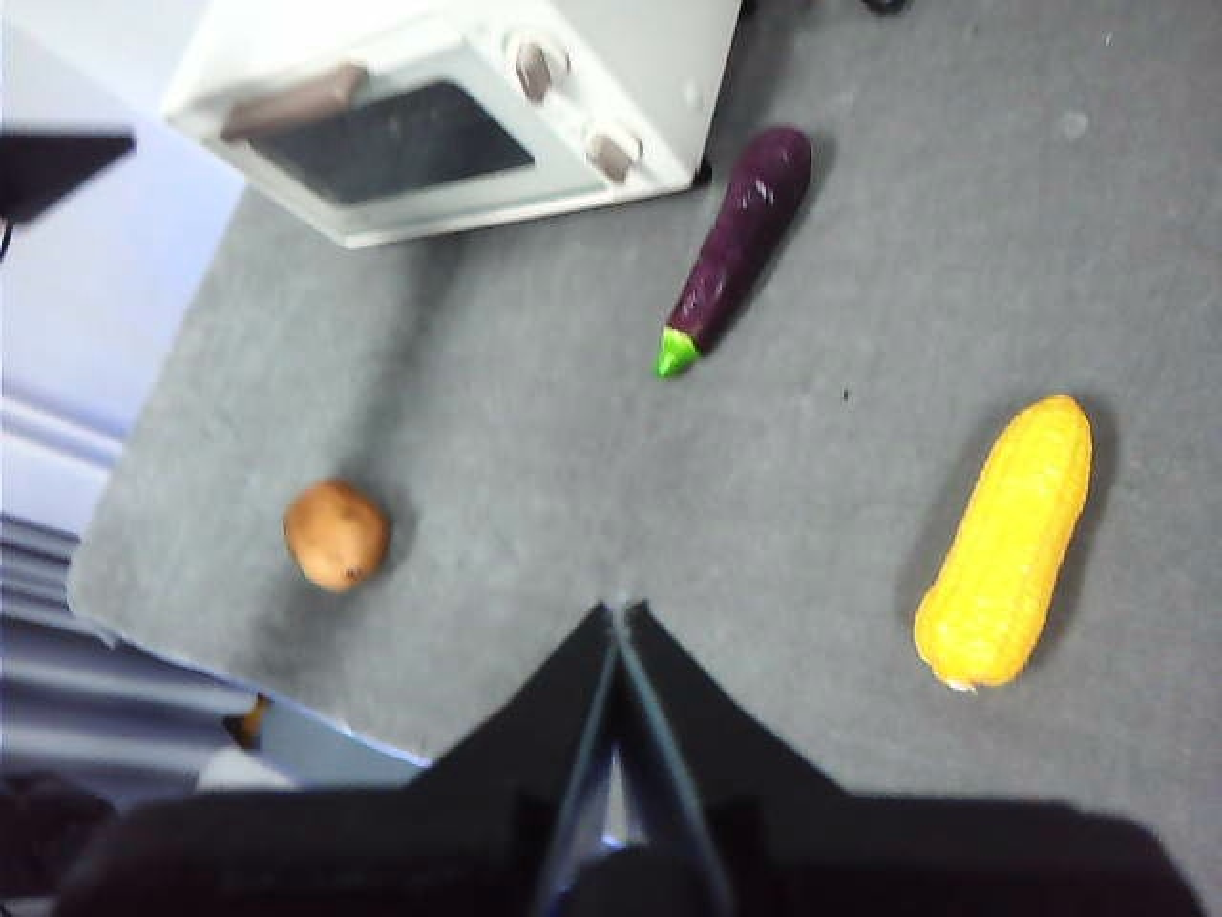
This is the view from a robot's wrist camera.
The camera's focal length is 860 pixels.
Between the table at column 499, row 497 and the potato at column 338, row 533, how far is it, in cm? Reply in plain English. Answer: The straight-line distance between the potato at column 338, row 533 and the table at column 499, row 497 is 11.0 centimeters.
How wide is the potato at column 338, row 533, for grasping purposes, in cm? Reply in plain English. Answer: The breadth of the potato at column 338, row 533 is about 8.2 centimeters.
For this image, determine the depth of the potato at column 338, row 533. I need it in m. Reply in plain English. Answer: The range from the camera to the potato at column 338, row 533 is 0.580 meters.
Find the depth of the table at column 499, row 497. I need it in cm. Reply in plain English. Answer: Along the camera's viewing axis, the table at column 499, row 497 is 58.3 centimeters out.
